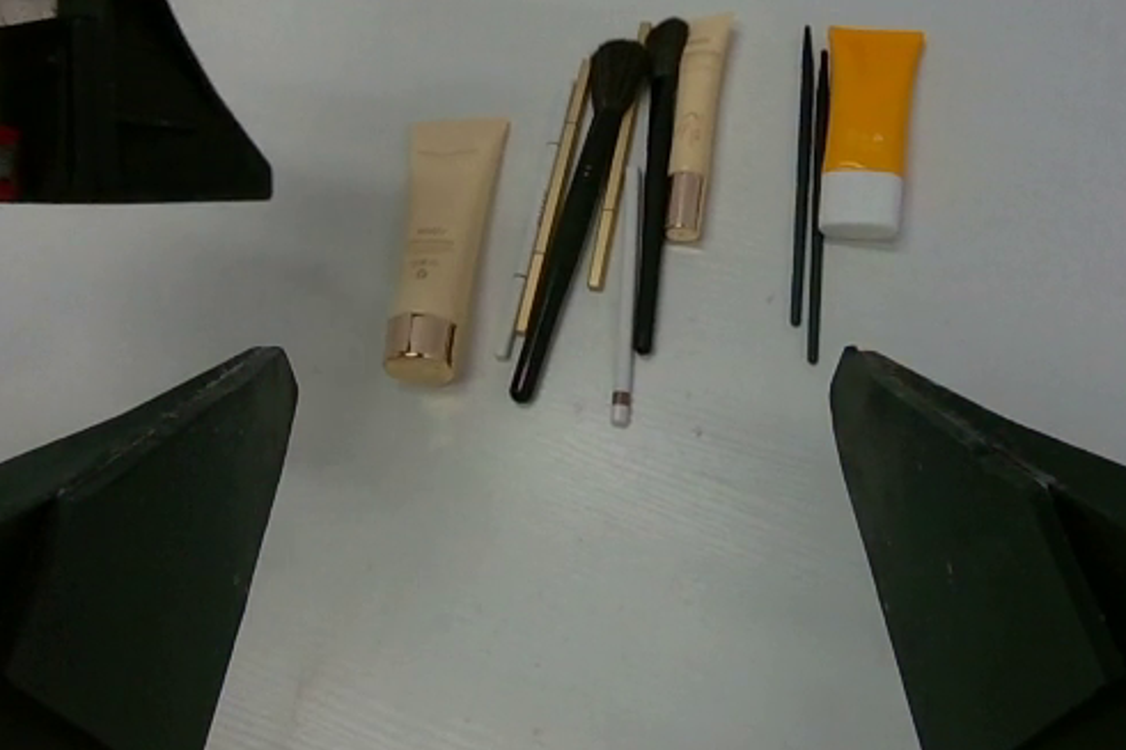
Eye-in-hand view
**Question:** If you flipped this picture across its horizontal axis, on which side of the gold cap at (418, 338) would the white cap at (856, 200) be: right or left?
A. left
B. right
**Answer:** B

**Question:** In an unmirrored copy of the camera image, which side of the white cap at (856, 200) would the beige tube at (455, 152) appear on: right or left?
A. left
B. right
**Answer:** A

